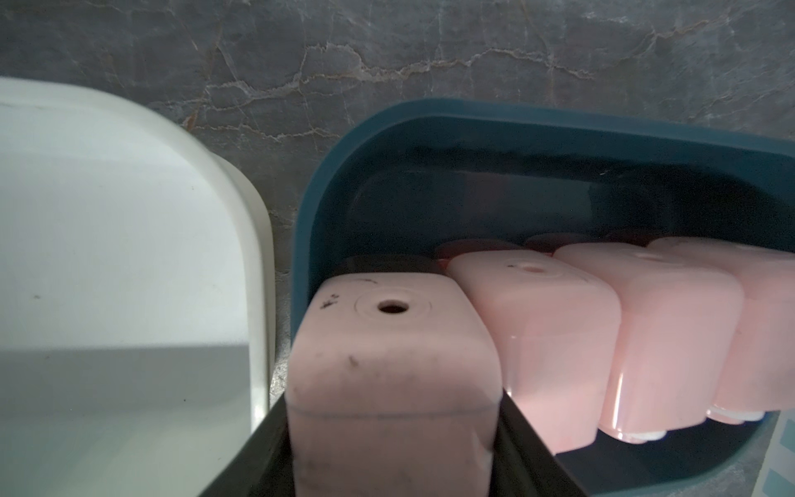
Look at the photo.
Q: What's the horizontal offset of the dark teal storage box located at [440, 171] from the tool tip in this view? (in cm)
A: Best guess: 2.6 cm to the right.
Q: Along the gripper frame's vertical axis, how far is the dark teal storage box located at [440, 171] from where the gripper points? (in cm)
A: Go 5.0 cm up.
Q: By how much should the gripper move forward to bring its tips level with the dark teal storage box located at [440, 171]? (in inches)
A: 3.8 in in the pointing direction.
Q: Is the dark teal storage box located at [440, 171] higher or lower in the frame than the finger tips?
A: The dark teal storage box located at [440, 171] is higher in the frame.
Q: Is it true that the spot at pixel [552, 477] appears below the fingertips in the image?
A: Yes.
